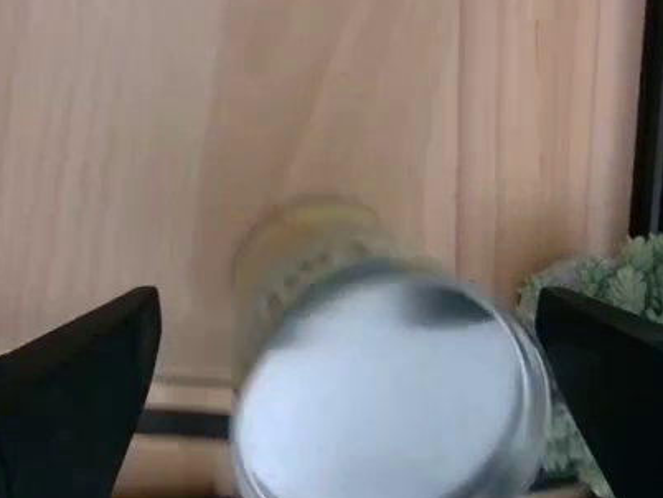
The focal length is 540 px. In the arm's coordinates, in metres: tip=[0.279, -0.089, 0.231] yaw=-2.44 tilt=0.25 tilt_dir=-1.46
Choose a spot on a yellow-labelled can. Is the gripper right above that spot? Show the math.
Yellow-labelled can: pixel (376, 360)
Where the gripper would land: (357, 305)
Offset right in the picture ≈ 0.003 m
Offset up in the picture ≈ -0.010 m
Picture right, in the arm's axes = (cos(yaw), sin(yaw)) = (cos(-2.44), sin(-2.44)) = (-0.764, -0.645)
Picture up, in the arm's axes = (-sin(yaw), cos(yaw)) = (0.645, -0.764)
Move = offset right · picture right + offset up · picture up = 0.003 · (-0.764, -0.645) + (-0.010) · (0.645, -0.764) = (-0.009, 0.006) m
Target = tip + move = (0.279, -0.089) + (-0.009, 0.006) = (0.270, -0.083) m
Length of the move = √((-0.009)² + 0.006²) = 0.011 m
Lined up (within 0.02 m)? 0.011 < 0.02, so yes
